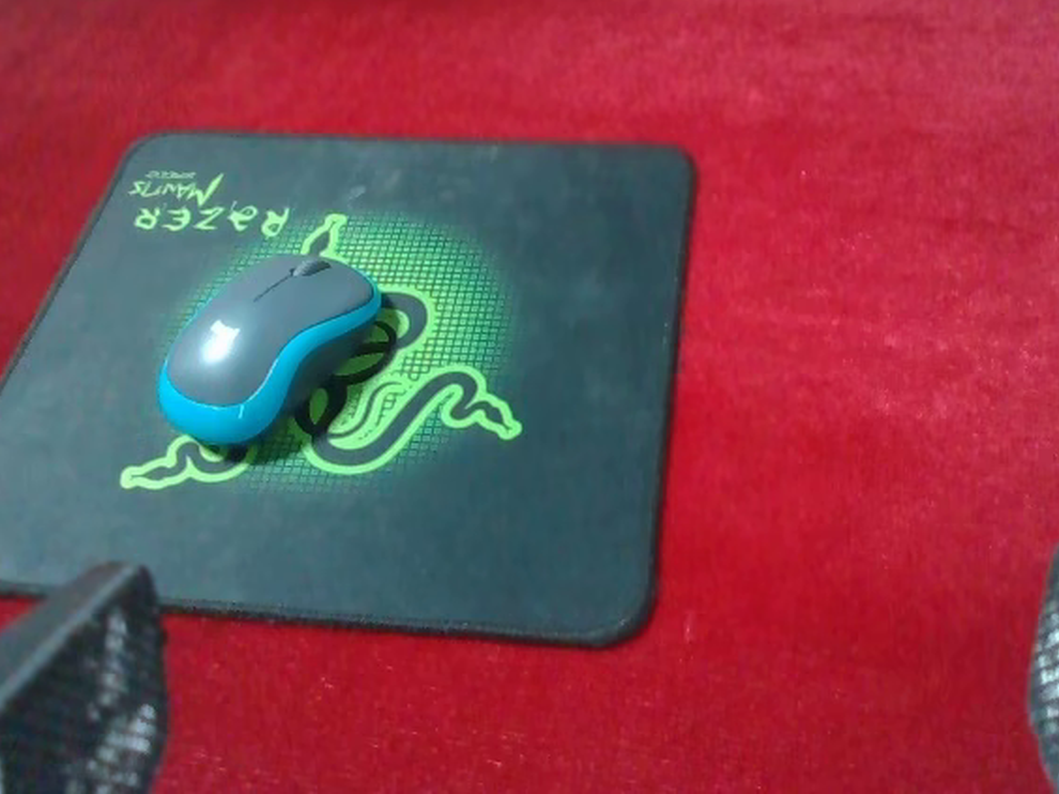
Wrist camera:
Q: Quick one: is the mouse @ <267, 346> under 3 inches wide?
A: yes
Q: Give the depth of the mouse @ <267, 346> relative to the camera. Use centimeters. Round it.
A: The depth is 41 centimeters.
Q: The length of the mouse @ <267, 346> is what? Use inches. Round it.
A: It comes to about 3 inches.
